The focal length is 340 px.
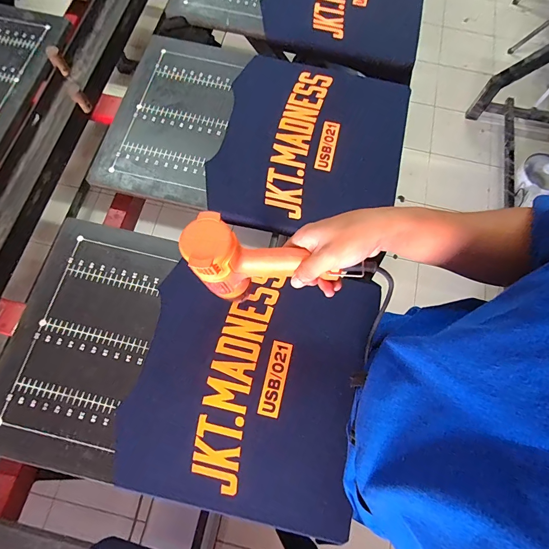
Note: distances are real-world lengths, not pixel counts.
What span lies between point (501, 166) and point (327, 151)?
1.555 meters

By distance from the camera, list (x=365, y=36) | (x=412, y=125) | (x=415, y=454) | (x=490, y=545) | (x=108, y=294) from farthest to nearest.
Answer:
(x=412, y=125), (x=365, y=36), (x=108, y=294), (x=415, y=454), (x=490, y=545)

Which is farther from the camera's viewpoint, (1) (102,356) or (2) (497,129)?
(2) (497,129)

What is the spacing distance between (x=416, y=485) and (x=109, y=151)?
75.0 cm

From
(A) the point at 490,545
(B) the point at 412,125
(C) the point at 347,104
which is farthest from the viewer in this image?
(B) the point at 412,125

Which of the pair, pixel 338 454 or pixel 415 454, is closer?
pixel 415 454

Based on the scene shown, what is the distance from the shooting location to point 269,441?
1.753 ft

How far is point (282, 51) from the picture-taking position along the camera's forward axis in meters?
0.819

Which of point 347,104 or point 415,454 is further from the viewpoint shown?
point 347,104

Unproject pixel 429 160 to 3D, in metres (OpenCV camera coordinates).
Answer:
(0.824, -0.608, 1.794)

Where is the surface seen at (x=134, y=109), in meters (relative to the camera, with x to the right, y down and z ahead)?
(-0.304, -0.360, 0.734)

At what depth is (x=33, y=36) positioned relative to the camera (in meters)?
0.785

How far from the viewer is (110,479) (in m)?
0.510

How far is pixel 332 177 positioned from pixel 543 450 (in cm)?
57.4

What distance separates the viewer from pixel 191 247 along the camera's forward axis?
1.225 ft

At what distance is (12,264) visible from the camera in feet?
2.000

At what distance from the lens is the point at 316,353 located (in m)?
0.577

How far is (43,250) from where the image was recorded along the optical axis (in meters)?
1.594

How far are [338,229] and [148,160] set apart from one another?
49.3 cm

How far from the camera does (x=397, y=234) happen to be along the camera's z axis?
0.360 m

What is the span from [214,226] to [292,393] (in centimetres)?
32.3

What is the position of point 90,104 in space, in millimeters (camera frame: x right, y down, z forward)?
(-383, -353, 702)

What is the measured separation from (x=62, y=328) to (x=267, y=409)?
0.373m
